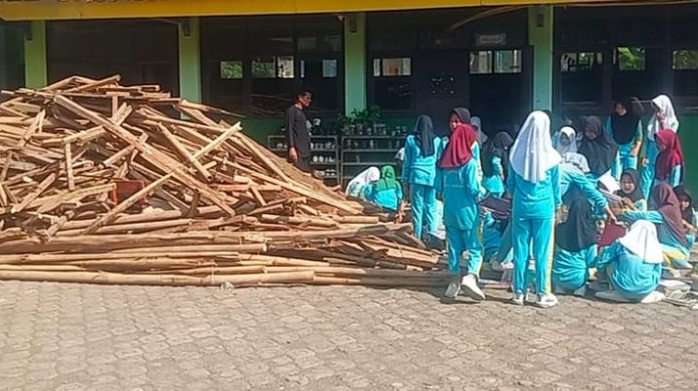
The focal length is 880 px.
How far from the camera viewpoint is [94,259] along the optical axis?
9430 mm

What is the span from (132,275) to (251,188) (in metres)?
1.78

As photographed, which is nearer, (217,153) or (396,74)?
(217,153)

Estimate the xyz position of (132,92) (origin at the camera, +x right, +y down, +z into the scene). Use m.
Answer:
(-3.02, -1.43, 12.22)

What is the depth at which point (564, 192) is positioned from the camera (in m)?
8.73

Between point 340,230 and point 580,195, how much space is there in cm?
258

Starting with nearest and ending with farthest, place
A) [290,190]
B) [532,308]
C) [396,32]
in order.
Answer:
[532,308] → [290,190] → [396,32]

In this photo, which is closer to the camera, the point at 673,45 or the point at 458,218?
the point at 458,218

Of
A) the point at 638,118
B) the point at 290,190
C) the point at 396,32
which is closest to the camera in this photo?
the point at 290,190

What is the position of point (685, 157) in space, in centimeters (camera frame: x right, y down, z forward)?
(591, -66, 1538)

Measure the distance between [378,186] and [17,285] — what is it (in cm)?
539

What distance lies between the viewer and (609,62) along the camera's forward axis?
15594 mm

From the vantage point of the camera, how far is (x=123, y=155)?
425 inches

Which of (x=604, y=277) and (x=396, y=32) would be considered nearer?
(x=604, y=277)

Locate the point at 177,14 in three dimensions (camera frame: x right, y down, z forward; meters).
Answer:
(-2.89, -3.05, 14.77)

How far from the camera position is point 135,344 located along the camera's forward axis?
7.09 meters

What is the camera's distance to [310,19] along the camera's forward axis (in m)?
16.1

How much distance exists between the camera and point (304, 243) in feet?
30.7

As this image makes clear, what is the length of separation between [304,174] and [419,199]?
7.14 ft

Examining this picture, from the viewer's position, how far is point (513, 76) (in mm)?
15820

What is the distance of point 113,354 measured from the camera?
6836 mm

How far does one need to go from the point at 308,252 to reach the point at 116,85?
4.88m

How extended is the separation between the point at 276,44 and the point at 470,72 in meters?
3.62
